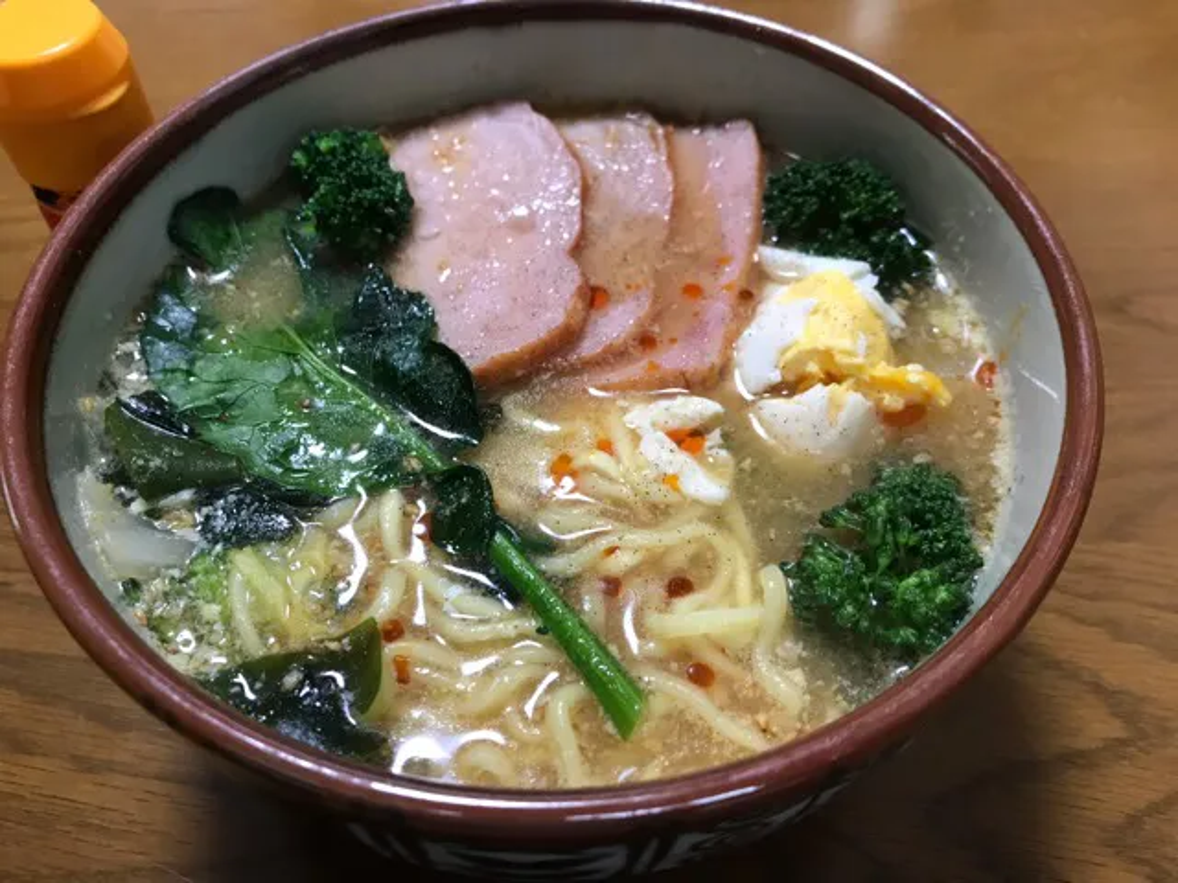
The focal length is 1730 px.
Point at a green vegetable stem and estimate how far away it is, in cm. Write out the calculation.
Position in the image: (345, 398)
Edges: (173, 232), (637, 690)
Span in pixels = √((637 − 173)² + (690 − 232)²) = 652 px
True span ≈ 11.7 cm
Depth = focal length × true span / span in pixels = 1730 × 11.7 / 652 = 31.0 cm
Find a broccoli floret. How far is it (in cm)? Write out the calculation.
Position in the image: (889, 565)
Edges: (829, 633), (959, 486)
Span in pixels = √((959 − 829)² + (633 − 486)²) = 196 px
True span ≈ 3.3 cm
Depth = focal length × true span / span in pixels = 1730 × 3.3 / 196 = 29.1 cm
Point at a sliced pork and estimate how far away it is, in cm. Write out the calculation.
Position in the image: (496, 236)
Edges: (473, 111), (514, 376)
Span in pixels = √((514 − 473)² + (376 − 111)²) = 268 px
True span ≈ 5.2 cm
Depth = focal length × true span / span in pixels = 1730 × 5.2 / 268 = 33.6 cm
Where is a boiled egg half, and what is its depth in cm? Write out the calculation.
Position in the image: (827, 357)
Edges: (764, 247), (873, 438)
Span in pixels = √((873 − 764)² + (438 − 247)²) = 220 px
True span ≈ 4.0 cm
Depth = focal length × true span / span in pixels = 1730 × 4.0 / 220 = 31.5 cm
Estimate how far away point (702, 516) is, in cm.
30.4
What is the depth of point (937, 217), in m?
0.333
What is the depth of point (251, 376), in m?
0.313
